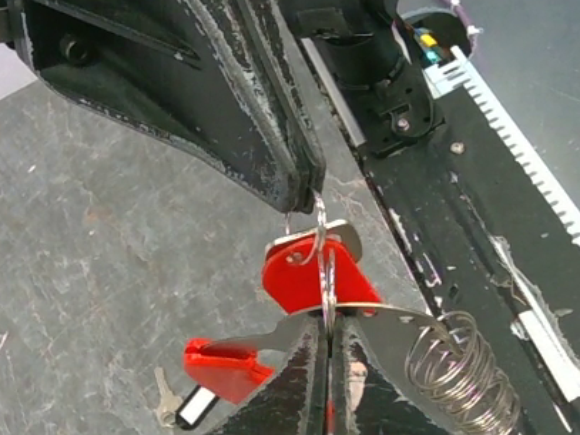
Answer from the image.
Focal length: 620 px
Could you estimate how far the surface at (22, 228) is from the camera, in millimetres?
approximately 667 millimetres
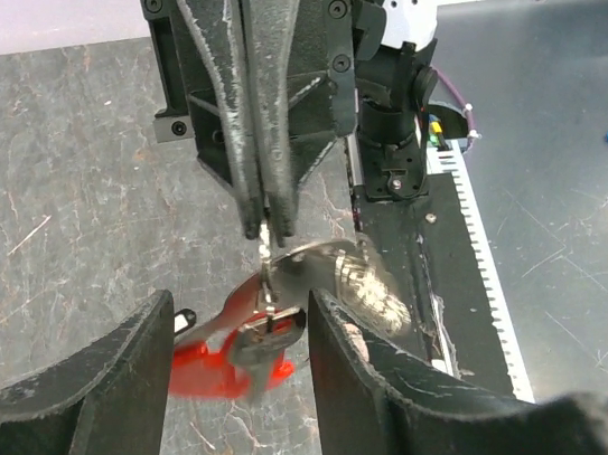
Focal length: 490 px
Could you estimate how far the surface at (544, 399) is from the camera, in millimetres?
approximately 440 millimetres
